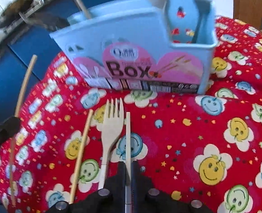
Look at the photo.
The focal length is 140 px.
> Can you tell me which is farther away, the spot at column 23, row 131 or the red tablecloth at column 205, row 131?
The spot at column 23, row 131.
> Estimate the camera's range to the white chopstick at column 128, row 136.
0.141 meters.
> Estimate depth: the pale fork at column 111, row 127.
0.155 meters.
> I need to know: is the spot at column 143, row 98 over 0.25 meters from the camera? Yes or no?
No.
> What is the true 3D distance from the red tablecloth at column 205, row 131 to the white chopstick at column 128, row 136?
0.081 meters.
